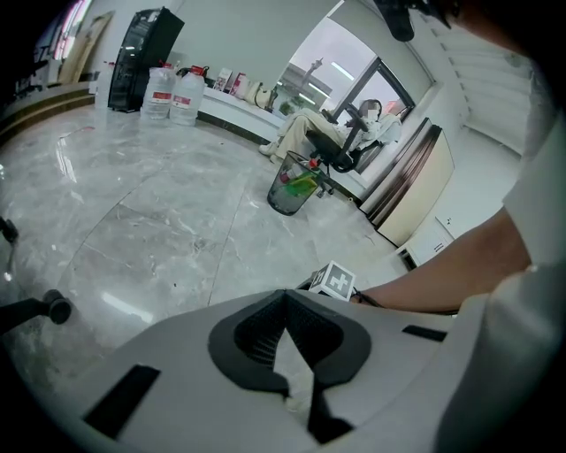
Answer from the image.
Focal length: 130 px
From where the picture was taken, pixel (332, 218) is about 104.3 cm away.
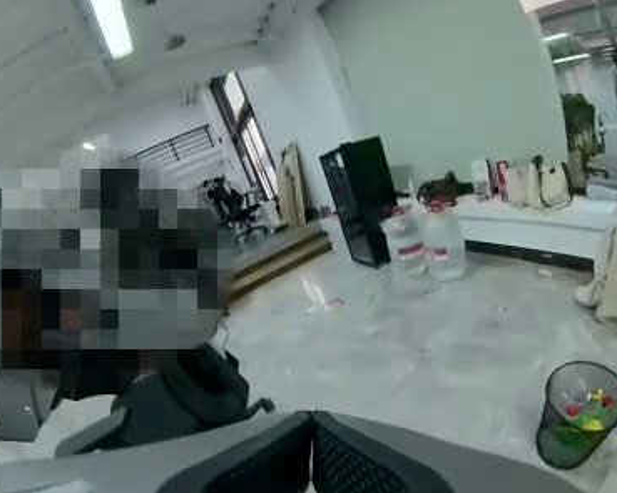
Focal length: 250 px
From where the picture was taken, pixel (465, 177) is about 181.1 cm away.
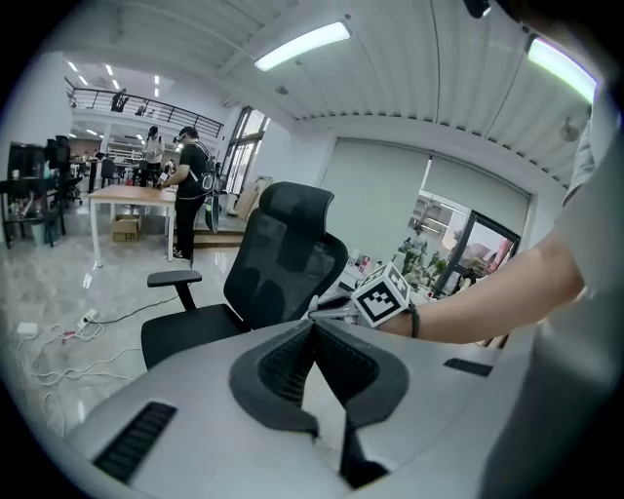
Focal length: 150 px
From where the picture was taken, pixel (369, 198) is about 232.3 cm away.
